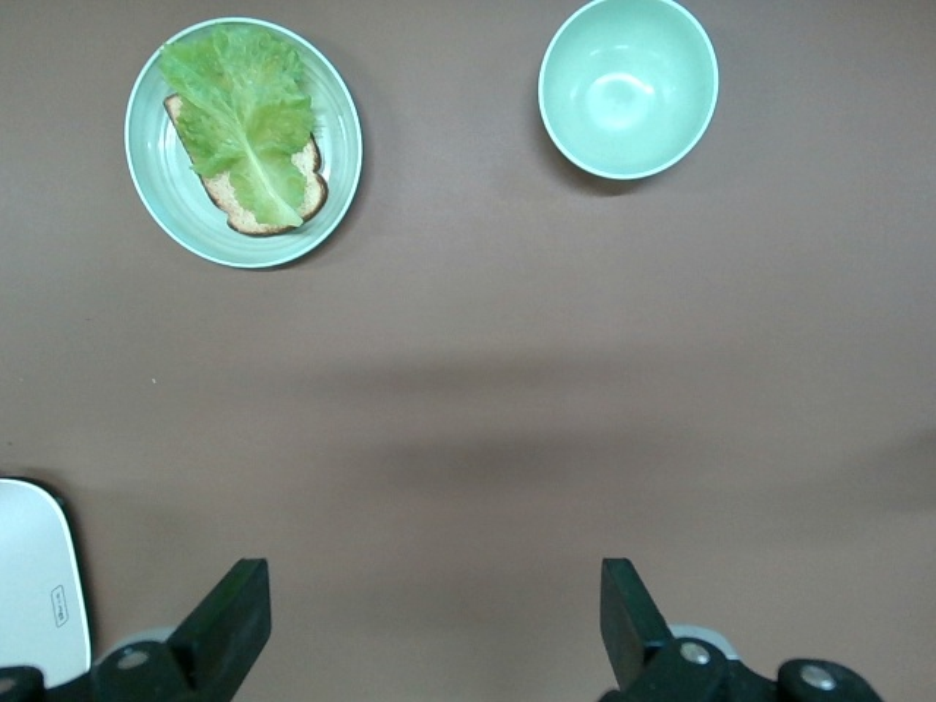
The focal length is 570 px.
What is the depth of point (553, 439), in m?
0.533
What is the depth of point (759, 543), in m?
0.546
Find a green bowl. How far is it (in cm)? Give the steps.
Pixel: (629, 72)
Edge pixels: (538, 89), (717, 89)
Apparent span = 717 - 538 = 179 px
Real span ≈ 13.6 cm
Distance from the camera = focal length · real span / apparent span = 570 · 13.6 / 179 = 43.3 cm
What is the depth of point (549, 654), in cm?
57.2
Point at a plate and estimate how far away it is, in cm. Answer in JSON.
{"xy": [167, 183], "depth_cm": 48.9}
